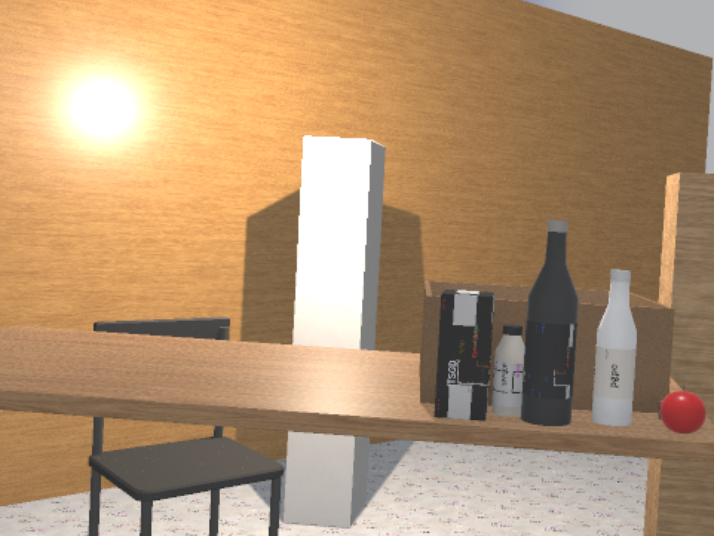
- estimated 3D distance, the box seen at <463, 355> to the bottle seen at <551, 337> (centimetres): 13
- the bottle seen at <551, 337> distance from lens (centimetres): 123
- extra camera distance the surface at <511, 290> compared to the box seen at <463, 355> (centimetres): 38
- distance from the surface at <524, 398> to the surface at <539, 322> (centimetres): 12
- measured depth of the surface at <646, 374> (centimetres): 134
